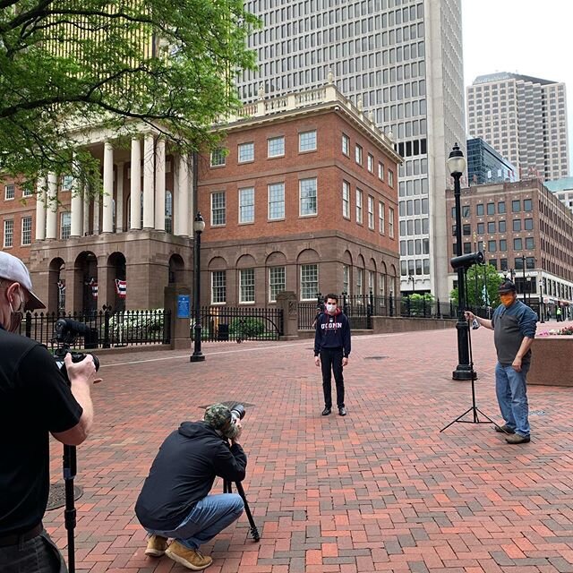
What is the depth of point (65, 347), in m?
2.613
